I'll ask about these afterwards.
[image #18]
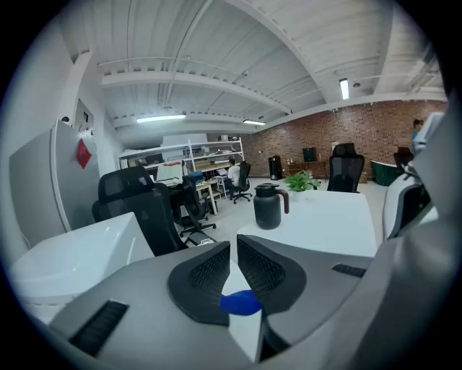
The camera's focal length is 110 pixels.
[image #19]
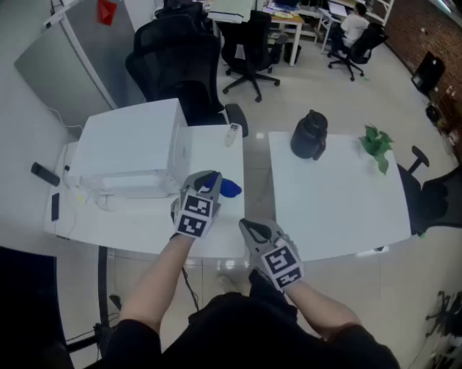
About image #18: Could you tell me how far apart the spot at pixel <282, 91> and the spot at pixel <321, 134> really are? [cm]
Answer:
About 225 cm
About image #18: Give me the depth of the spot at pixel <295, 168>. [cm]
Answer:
About 436 cm
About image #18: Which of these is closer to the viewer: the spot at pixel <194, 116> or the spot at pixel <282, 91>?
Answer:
The spot at pixel <282, 91>
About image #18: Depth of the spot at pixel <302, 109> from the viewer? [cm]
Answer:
About 362 cm
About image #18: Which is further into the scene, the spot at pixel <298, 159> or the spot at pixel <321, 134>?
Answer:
The spot at pixel <298, 159>
